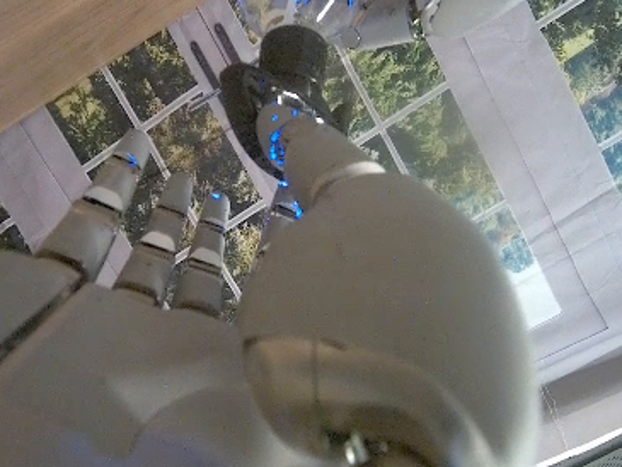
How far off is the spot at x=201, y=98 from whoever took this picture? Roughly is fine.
Maybe 575 mm.

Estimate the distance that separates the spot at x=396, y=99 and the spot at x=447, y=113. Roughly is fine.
Approximately 81 mm.

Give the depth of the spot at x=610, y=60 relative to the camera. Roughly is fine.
I'd estimate 629 mm.

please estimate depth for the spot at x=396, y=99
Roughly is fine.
It's about 609 mm away.

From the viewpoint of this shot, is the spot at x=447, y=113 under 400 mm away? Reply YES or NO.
NO

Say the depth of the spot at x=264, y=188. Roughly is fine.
611 mm.

